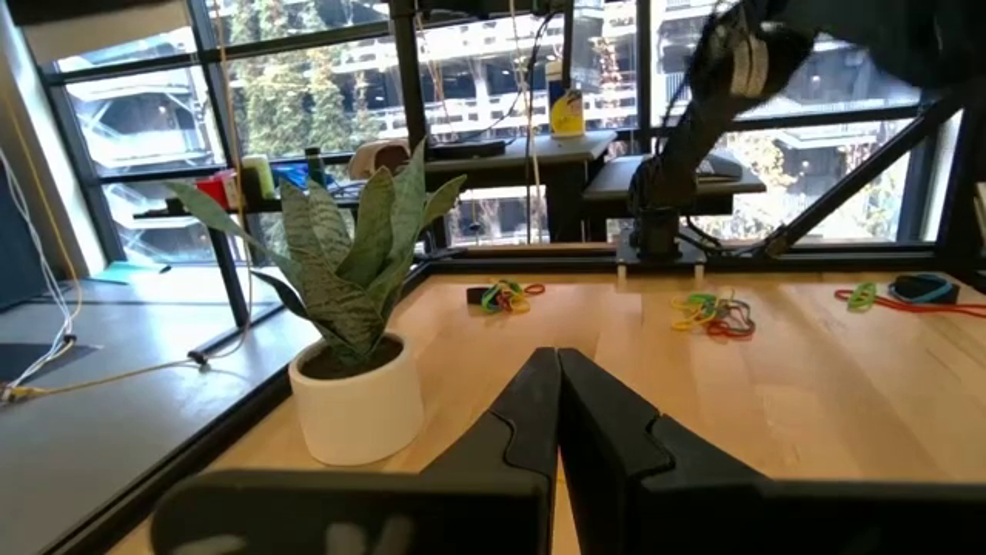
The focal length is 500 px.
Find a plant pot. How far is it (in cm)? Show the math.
Location: (361, 410)
Opposite edges: (299, 413), (417, 383)
Span in pixels = √((417 − 299)² + (413 − 383)²) = 122 px
Physical span ≈ 9.2 cm
Distance from the camera = focal length × physical span ÷ span in pixels = 500 × 9.2 ÷ 122 = 37.7 cm
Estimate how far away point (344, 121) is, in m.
3.39
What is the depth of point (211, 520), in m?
0.04
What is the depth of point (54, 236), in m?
3.98
